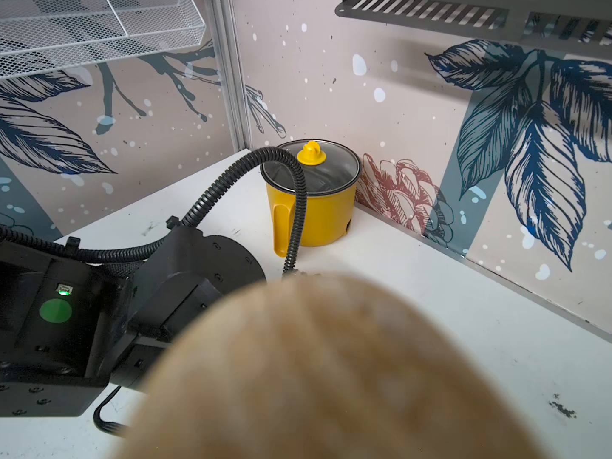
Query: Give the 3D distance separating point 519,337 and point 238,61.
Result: approx 77.5 centimeters
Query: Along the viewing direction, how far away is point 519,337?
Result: 39.5 centimeters, roughly.
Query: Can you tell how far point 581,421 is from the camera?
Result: The camera is 32.0 centimeters from point 581,421.
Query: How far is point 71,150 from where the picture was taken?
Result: Maybe 58.1 centimeters.
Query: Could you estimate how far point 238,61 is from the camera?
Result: Looks like 71.5 centimeters.
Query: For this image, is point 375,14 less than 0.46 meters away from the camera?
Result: yes
